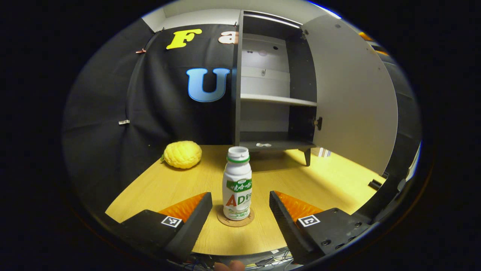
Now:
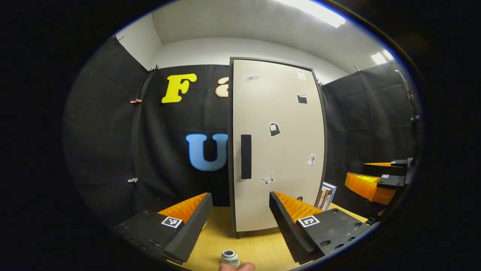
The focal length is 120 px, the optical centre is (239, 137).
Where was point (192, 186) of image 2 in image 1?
[189, 123]
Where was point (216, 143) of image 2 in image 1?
[216, 76]
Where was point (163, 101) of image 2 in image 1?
[168, 47]
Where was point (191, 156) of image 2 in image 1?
[190, 88]
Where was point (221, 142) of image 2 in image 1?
[221, 75]
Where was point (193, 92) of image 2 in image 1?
[197, 40]
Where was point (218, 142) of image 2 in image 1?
[218, 75]
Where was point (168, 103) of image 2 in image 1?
[172, 49]
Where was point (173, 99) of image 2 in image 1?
[178, 45]
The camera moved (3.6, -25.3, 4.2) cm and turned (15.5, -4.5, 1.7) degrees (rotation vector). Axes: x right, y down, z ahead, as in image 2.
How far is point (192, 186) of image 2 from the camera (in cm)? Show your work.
Match in image 1: (189, 123)
Lens distortion: too large to triangulate
Depth ≈ 65.5 cm
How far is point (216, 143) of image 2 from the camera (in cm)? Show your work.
Match in image 1: (216, 76)
Lens distortion: too large to triangulate
Depth ≈ 68.1 cm
